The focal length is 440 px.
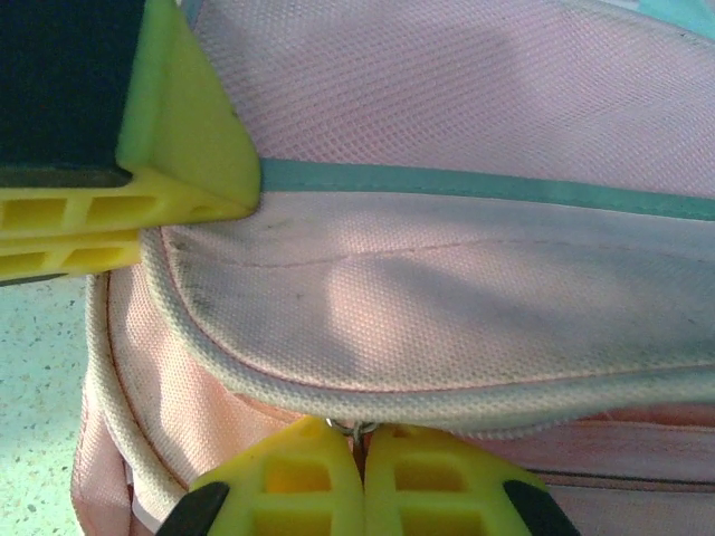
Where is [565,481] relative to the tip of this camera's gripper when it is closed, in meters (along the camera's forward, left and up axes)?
(0.012, -0.049, -0.016)

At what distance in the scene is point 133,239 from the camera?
0.08 m

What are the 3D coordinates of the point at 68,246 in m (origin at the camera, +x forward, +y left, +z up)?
(0.077, 0.051, 0.005)

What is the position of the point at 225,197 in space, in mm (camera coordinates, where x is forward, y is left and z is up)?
(79, 24, 14)

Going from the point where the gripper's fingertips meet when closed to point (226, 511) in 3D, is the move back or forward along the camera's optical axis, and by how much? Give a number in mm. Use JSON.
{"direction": "back", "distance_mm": 36}

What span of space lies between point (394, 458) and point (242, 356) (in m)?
0.03

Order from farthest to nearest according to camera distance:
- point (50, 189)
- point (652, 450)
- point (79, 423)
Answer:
point (79, 423), point (652, 450), point (50, 189)

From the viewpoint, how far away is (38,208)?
0.214ft

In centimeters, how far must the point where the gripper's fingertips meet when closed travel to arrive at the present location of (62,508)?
18.9

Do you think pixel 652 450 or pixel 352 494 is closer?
pixel 352 494

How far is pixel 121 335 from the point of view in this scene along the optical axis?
10.8 centimetres

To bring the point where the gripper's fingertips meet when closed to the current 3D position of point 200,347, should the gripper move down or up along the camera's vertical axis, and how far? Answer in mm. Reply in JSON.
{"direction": "up", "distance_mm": 21}

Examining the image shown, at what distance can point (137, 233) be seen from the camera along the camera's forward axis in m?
0.08

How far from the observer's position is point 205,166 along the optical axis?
73 mm

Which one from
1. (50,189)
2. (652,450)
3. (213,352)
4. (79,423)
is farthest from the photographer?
(79,423)

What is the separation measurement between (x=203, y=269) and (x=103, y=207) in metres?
0.02

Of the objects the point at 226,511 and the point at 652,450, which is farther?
the point at 652,450

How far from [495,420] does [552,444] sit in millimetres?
42

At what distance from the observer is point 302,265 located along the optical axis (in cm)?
9.1

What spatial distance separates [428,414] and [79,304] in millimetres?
236

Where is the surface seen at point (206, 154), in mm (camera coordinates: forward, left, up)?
(74, 26, 20)

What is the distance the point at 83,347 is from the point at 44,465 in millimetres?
57

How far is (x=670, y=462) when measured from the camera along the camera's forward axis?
106mm

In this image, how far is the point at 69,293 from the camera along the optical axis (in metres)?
0.24

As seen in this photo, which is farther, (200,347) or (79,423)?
(79,423)

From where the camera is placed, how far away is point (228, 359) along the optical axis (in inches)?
3.02

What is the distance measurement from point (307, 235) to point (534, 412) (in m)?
0.06
